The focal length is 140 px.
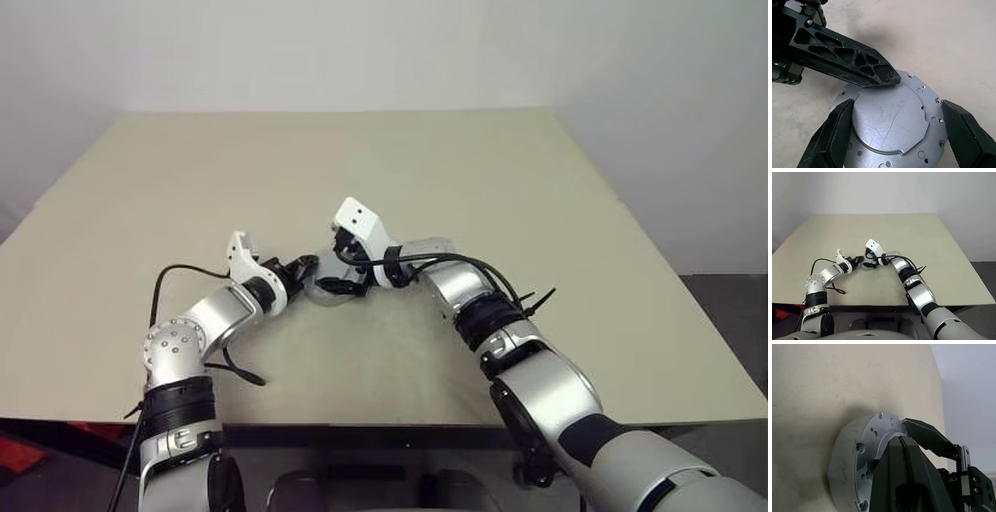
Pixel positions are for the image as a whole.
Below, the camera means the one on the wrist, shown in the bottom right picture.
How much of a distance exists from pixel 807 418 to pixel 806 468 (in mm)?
34

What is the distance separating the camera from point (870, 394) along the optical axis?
16.4 cm

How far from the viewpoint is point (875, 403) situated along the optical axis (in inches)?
6.72

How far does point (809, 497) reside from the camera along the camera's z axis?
9.0 cm

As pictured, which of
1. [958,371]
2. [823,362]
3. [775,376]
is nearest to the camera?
[775,376]

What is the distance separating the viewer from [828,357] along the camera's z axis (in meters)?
0.117

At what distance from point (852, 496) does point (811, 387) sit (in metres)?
0.082

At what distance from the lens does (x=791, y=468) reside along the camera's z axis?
0.084 metres

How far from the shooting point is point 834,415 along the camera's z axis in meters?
0.115

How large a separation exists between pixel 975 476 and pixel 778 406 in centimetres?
16.6

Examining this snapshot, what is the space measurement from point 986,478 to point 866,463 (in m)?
0.121

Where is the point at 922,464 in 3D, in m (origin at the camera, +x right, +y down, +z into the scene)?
(0.018, 0.017, 0.065)

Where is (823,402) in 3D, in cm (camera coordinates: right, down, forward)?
(-4.8, -2.1, 10.8)

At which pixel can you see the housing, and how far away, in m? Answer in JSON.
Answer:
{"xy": [844, 463], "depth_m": 0.091}

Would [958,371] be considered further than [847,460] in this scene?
Yes

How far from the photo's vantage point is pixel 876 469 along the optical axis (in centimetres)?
7.0

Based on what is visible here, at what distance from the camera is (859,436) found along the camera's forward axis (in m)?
0.094

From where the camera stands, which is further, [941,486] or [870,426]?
[870,426]
